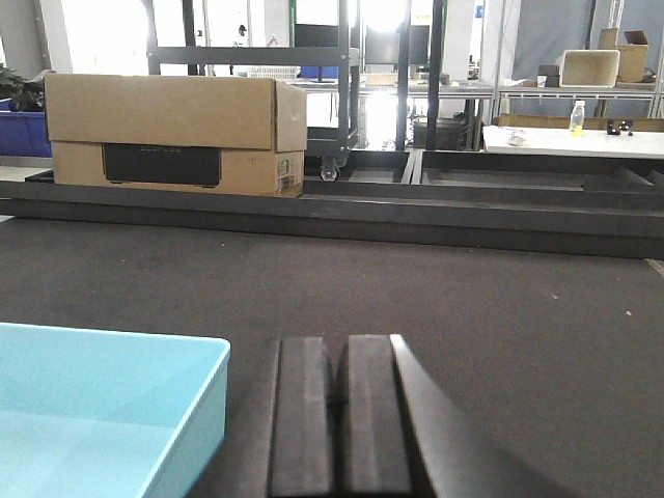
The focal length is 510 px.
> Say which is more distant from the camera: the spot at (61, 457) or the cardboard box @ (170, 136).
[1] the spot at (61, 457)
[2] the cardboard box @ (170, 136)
2
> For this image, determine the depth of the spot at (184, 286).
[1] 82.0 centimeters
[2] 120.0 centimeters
1
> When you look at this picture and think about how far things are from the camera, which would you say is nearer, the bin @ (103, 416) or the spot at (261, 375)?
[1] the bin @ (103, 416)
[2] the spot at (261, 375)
2
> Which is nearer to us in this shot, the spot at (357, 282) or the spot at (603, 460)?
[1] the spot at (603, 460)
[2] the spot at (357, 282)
1
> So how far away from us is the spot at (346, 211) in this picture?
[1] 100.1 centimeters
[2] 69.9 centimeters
1
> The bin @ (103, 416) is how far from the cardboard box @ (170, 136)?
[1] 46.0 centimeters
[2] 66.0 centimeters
2
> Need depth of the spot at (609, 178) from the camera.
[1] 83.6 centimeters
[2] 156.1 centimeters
2
